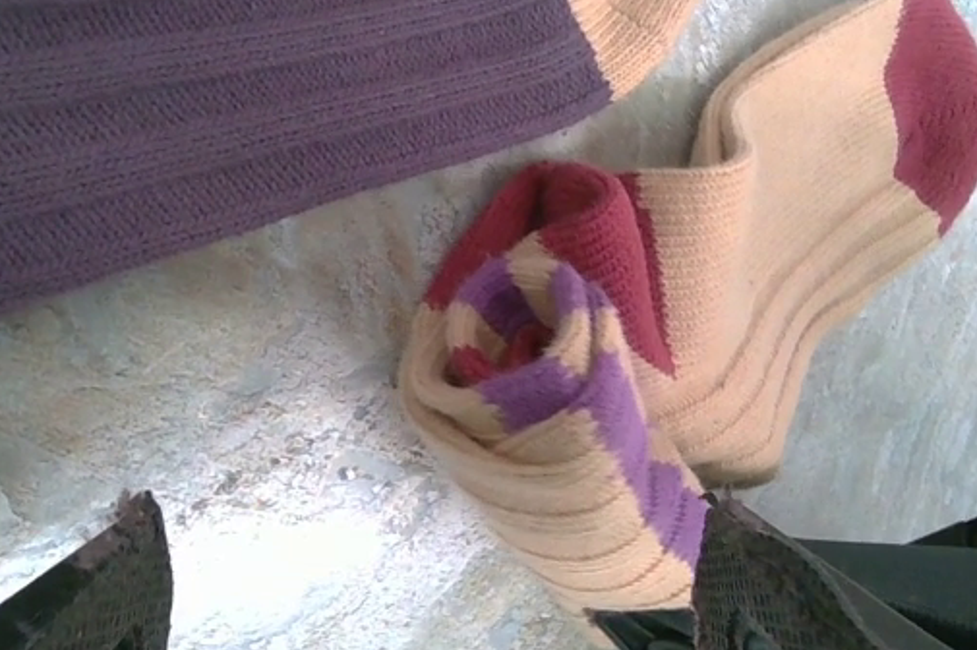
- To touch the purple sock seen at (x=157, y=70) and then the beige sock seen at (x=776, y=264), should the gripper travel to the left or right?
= right
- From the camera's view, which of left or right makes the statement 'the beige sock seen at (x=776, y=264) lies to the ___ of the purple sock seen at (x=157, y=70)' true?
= right
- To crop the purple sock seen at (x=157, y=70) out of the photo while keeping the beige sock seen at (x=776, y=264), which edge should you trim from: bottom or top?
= top
